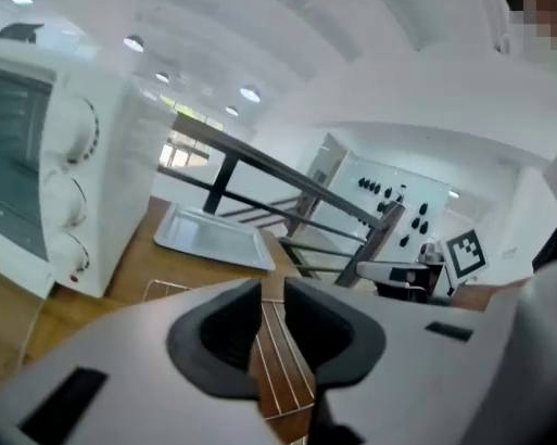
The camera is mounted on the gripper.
Which is closer to the camera if you compare the spot at (366, 275) and the spot at (378, 189)? Reply in plain English. the spot at (366, 275)
How far is the tray at (211, 239) from where the picture was taken in mm? No need to be exact. Reply in plain English. Looks like 440 mm.
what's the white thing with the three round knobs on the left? a toaster oven
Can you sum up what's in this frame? A wrist camera view of a black-tipped gripper over a wooden surface with a white toaster oven, a metal tray and a wire rack, in a bright white room with a dark railing.
How far is the spot at (285, 253) from me, looking through this camera in mm? No need to be exact. Reply in plain English. Roughly 597 mm from the viewpoint.
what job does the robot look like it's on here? probably handling the wire rack
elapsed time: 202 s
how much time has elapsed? 202 s
